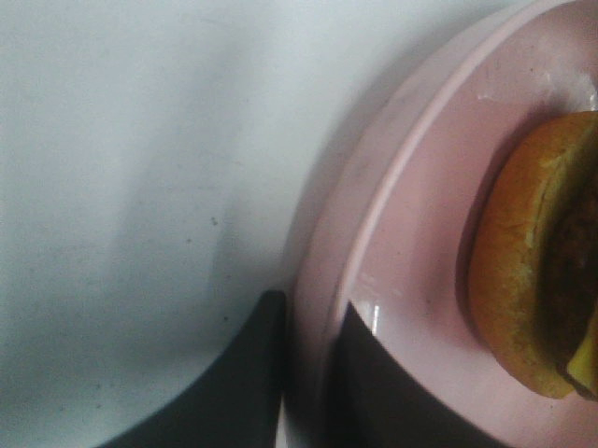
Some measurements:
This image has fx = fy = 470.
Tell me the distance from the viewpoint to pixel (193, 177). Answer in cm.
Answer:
~9.7 cm.
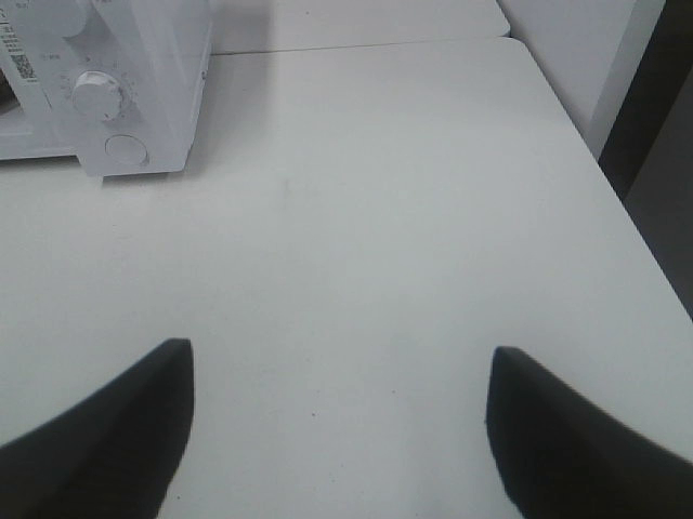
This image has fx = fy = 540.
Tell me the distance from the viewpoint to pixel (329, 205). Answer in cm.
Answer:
~49.7 cm.
